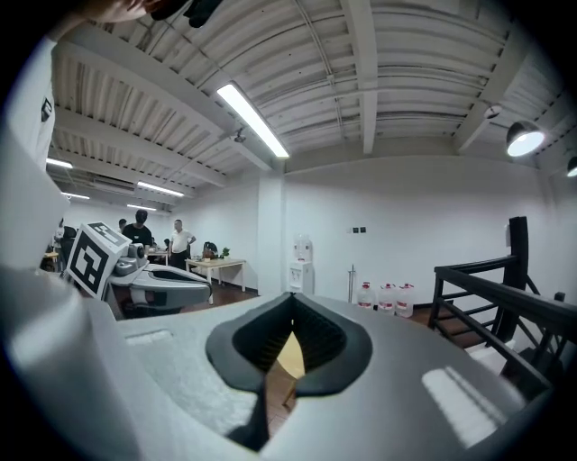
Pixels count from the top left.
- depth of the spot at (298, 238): 2.18 m.
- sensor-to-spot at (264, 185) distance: 2.62 m.
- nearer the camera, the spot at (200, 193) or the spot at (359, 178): The spot at (359, 178).
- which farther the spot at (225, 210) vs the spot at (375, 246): The spot at (225, 210).
